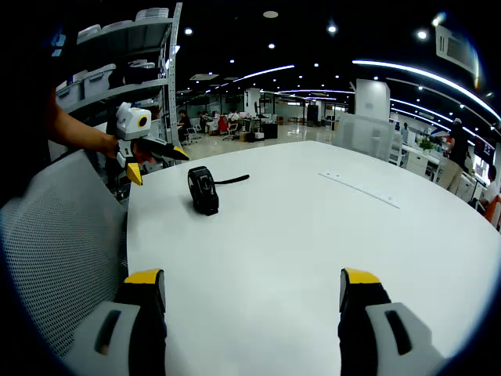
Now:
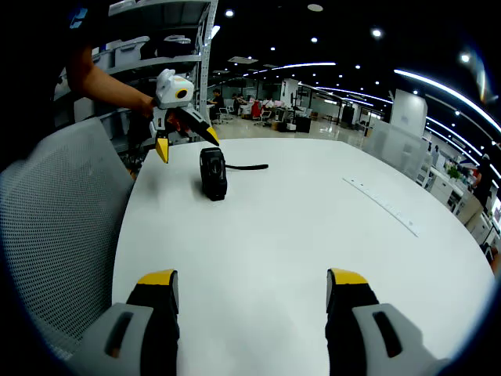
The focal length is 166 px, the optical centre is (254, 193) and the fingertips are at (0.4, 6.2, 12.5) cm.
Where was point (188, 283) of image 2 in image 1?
[195, 297]
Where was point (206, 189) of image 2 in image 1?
[199, 206]
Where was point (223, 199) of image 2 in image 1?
[217, 212]
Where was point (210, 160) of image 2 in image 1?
[200, 178]
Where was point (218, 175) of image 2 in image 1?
[209, 191]
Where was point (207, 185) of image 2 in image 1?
[201, 201]
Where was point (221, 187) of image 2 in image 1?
[213, 202]
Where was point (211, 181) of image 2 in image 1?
[204, 197]
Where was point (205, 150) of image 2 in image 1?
[192, 170]
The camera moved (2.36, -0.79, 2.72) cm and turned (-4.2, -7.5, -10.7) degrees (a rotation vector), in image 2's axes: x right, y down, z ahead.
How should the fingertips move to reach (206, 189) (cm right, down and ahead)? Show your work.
Match in image 1: (199, 206)
Lens distortion: too large to triangulate
Depth ~ 32.5 cm
Right of the camera ~ -9.7 cm
Down from the camera ~ -0.7 cm
From the fingertips = (right, down, depth) - fingertips = (-9.7, -0.7, 32.5) - (0.4, 6.2, 12.5) = (-10.1, -6.9, 20.0) cm
Would closing now pinch that exact spot? no
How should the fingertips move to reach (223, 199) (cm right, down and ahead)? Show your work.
Match in image 1: (217, 212)
Lens distortion: too large to triangulate
Depth ~ 31.7 cm
Right of the camera = (x - centre x) * depth / focal length = (223 - 254) * 31.7 / 166 = -5.9 cm
Down from the camera = (y - centre y) * depth / focal length = (199 - 193) * 31.7 / 166 = 1.1 cm
From the fingertips = (right, down, depth) - fingertips = (-5.9, 1.1, 31.7) - (0.4, 6.2, 12.5) = (-6.3, -5.1, 19.2) cm
Would closing now pinch that exact spot? no
